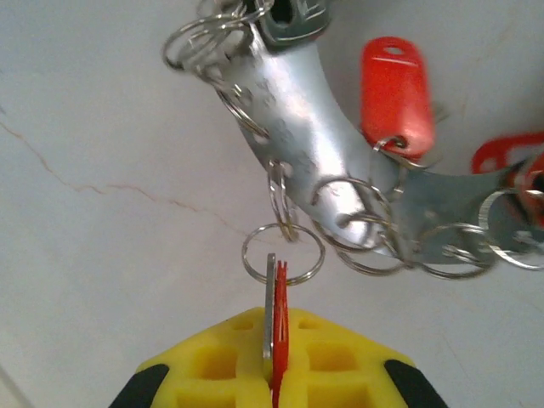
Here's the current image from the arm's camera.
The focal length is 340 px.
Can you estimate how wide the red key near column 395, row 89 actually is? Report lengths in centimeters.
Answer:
2.0
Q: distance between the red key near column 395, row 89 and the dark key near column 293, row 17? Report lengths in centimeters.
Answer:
3.7
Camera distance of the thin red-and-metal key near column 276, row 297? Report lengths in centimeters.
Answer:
6.5
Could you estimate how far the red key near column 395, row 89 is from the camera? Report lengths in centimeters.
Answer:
9.8
